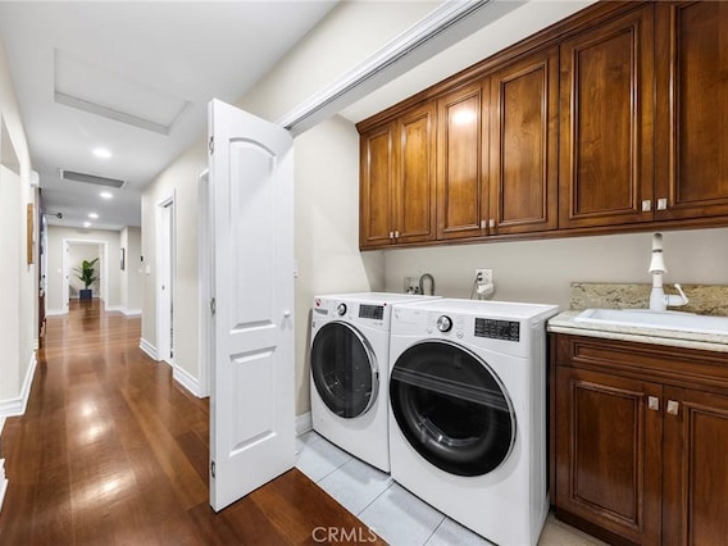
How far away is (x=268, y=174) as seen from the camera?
1.74m

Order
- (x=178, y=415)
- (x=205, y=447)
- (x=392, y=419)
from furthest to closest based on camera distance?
(x=178, y=415) → (x=205, y=447) → (x=392, y=419)

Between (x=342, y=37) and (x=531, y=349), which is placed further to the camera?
(x=342, y=37)

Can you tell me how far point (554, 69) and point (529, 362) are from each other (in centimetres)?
148

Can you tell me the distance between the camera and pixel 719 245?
58.8 inches

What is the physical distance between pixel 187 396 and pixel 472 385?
2686 mm

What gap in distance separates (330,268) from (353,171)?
84cm

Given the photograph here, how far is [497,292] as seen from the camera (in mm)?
2193

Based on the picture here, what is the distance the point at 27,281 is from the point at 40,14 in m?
2.67

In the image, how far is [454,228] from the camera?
2067 millimetres

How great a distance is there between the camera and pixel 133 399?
279cm

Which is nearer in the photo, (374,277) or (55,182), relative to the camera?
(374,277)

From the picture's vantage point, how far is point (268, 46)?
6.25 ft

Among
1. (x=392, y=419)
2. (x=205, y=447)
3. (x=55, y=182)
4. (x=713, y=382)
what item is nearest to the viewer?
(x=713, y=382)

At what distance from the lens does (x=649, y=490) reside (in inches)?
48.1

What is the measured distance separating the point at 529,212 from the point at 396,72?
1.01 meters

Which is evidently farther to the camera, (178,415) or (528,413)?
(178,415)

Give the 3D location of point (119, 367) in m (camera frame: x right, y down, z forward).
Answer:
(-2.89, 1.11, 3.66)

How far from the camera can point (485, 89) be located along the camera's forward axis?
6.21 ft

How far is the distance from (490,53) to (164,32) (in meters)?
1.84

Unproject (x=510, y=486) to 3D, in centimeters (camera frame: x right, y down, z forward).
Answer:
(59, 86, 130)

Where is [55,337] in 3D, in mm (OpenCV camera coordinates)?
(-5099, 1067, 5088)

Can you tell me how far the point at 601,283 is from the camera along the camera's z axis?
1.77 metres
